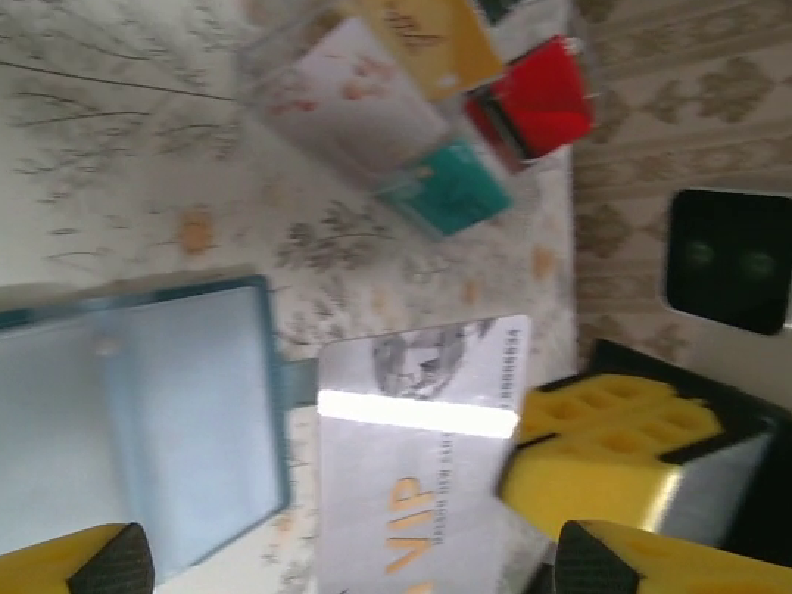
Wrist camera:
Q: What's the lateral misalignment of the orange card at pixel (424,21) relative to the jaws? A rough figure will do. Say it as you would aloud.
A: Three centimetres to the right.
Q: Relative to the hand, does the teal block at pixel (449,192) fall on the left or right?
A: Right.
Q: What is the lateral distance, with direction, from the gripper tips to the red block at pixel (536,103)? A rough figure will do. Say it as you would aloud.
A: Ten centimetres to the right.
Q: Along the approach direction, how far must the gripper still advance to reach the teal block at pixel (449,192)? A rough figure will do. Say it as you would aloud.
A: Twenty-six centimetres.
Q: What's the along-axis gap between the gripper tips and the red block at pixel (536,103)? A rough figure will do. Say it as you would aloud.
A: Twenty-seven centimetres.
Q: In the robot's wrist image, does the tool tip move up or down to aim at the red block at pixel (536,103)?
A: Up.
